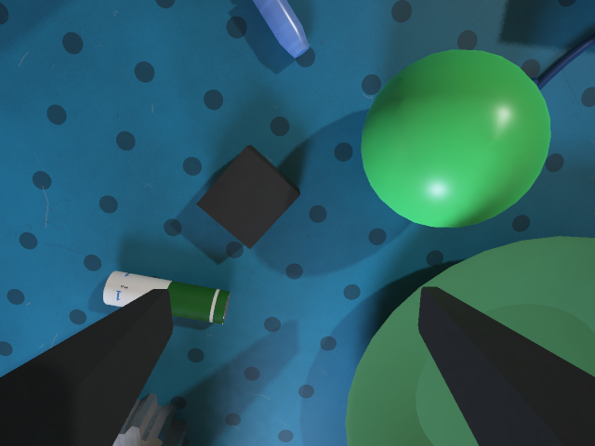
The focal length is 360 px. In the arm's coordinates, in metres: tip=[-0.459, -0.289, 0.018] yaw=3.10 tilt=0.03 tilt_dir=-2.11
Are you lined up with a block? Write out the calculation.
Block: at (249, 196)
Going straight down, the gripper lands at: (294, 264)
Error right in the image ≈ -0.017 m
Error up in the image ≈ 0.033 m
Image right, in the arm's axes = (cos(yaw), sin(yaw)) = (cos(3.10), sin(3.10)) = (-0.999, 0.042)
Image up, in the arm's axes = (-sin(yaw), cos(yaw)) = (-0.042, -0.999)
Move = error right × image right + error up × image up = -0.017 × (-0.999, 0.042) + 0.033 × (-0.042, -0.999) = (0.016, -0.034) m
Goal = tip + move = (-0.459, -0.289) + (0.016, -0.034) = (-0.443, -0.323) m
Distance to move = √(0.016² + (-0.034)²) = 0.038 m
Lined up (within 0.02 m)? 0.038 ≥ 0.02, so no
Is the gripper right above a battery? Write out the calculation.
Battery: at (180, 293)
Going straight down, the gripper lands at: (294, 264)
Error right in the image ≈ -0.048 m
Error up in the image ≈ -0.008 m
Image right, in the arm's axes = (cos(yaw), sin(yaw)) = (cos(3.10), sin(3.10)) = (-0.999, 0.042)
Image up, in the arm's axes = (-sin(yaw), cos(yaw)) = (-0.042, -0.999)
Move = error right × image right + error up × image up = -0.048 × (-0.999, 0.042) + (-0.008) × (-0.042, -0.999) = (0.048, 0.006) m
Goal = tip + move = (-0.459, -0.289) + (0.048, 0.006) = (-0.411, -0.283) m
Distance to move = √(0.048² + 0.006²) = 0.048 m
Lined up (within 0.02 m)? 0.048 ≥ 0.02, so no
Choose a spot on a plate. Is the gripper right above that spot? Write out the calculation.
Plate: at (501, 288)
Going straight down, the gripper lands at: (294, 264)
Error right in the image ≈ 0.087 m
Error up in the image ≈ -0.007 m
Image right, in the arm's axes = (cos(yaw), sin(yaw)) = (cos(3.10), sin(3.10)) = (-0.999, 0.042)
Image up, in the arm's axes = (-sin(yaw), cos(yaw)) = (-0.042, -0.999)
Move = error right × image right + error up × image up = 0.087 × (-0.999, 0.042) + (-0.007) × (-0.042, -0.999) = (-0.087, 0.011) m
Goal = tip + move = (-0.459, -0.289) + (-0.087, 0.011) = (-0.546, -0.278) m
Distance to move = √((-0.087)² + 0.011²) = 0.088 m
Lined up (within 0.02 m)? 0.088 ≥ 0.02, so no
